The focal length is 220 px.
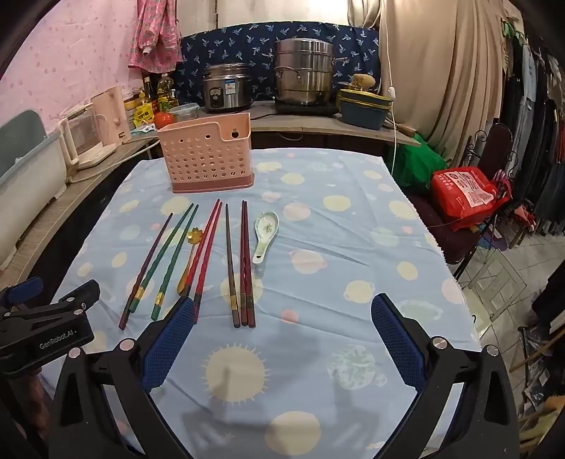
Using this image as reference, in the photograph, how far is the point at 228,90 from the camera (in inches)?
32.80

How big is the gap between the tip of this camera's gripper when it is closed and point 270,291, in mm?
135

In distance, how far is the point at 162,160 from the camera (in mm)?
581

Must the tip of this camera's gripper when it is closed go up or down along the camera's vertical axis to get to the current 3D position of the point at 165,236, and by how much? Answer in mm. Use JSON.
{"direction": "up", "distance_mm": 39}

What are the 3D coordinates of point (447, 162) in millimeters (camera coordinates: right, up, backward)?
(1004, 464, -1013)

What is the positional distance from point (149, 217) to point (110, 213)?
5.60 inches

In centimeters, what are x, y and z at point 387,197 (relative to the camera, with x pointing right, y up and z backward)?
(21.5, 8.3, -41.5)

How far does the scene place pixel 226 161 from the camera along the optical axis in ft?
1.305

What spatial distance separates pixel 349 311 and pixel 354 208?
0.680 feet

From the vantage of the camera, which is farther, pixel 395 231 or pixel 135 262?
pixel 395 231

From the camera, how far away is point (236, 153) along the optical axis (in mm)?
388

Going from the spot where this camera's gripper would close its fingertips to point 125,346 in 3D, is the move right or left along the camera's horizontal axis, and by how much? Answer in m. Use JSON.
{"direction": "left", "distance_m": 0.062}

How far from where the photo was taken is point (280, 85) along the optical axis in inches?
31.33

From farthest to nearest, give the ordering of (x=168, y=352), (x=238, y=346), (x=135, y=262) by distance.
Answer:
(x=135, y=262), (x=238, y=346), (x=168, y=352)

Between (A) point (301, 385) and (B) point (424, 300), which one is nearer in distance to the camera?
(A) point (301, 385)

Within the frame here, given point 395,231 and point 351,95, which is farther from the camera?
point 351,95

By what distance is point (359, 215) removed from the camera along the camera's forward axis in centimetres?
36.6

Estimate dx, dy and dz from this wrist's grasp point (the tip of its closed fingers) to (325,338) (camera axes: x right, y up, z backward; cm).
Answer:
(4.3, -7.1, -8.5)

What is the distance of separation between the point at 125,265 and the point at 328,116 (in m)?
0.939

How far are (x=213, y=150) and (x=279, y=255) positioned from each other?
0.241m

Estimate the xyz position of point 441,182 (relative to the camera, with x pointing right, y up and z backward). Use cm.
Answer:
(71.9, 25.1, -79.1)

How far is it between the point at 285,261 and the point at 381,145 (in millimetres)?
811

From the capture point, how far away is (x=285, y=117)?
31.88 inches

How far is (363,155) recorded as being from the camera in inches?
23.18

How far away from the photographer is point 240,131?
410 mm

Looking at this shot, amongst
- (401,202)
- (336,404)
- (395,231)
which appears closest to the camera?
(336,404)

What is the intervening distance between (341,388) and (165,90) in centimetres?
130.9
